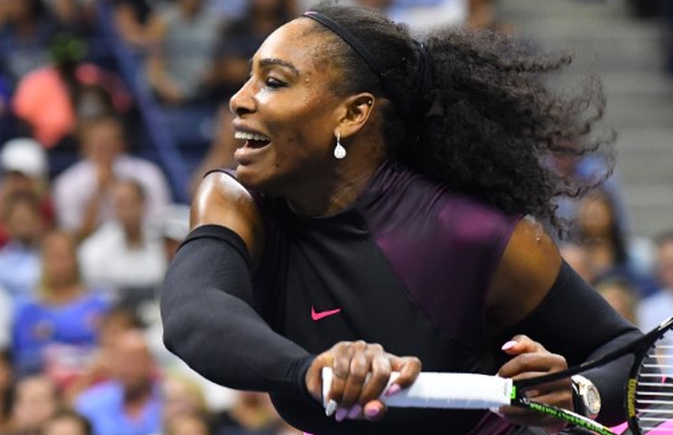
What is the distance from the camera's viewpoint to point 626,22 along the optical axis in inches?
901

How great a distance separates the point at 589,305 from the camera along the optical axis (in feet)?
21.5

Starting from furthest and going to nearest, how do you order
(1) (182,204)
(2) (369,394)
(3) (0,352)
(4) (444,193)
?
(1) (182,204) → (3) (0,352) → (4) (444,193) → (2) (369,394)

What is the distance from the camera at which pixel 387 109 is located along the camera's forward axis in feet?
21.3

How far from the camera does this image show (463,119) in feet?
21.5

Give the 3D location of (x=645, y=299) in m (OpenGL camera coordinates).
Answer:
(1.36, -0.36, -16.05)

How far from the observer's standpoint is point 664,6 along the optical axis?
73.9 ft

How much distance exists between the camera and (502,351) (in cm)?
658

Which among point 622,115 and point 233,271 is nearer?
point 233,271

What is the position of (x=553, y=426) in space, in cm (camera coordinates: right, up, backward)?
(37, -36, -622)

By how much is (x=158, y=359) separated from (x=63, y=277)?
0.81 metres

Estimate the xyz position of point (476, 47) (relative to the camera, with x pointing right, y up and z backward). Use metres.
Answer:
(0.26, 0.31, -6.68)

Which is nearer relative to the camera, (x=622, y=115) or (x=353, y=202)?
(x=353, y=202)

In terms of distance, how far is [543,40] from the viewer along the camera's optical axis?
858 inches

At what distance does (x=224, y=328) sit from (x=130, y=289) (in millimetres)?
10344

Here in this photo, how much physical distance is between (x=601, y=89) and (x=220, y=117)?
11.5 m

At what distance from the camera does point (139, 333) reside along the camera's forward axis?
1452 cm

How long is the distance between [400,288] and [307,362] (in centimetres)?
68

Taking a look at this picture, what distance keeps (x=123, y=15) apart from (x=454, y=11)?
2.06m

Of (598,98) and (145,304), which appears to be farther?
(145,304)

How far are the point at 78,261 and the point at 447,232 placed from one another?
10159 millimetres

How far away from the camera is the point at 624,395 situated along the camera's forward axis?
6520mm

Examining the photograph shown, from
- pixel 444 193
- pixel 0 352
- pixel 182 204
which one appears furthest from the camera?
pixel 182 204
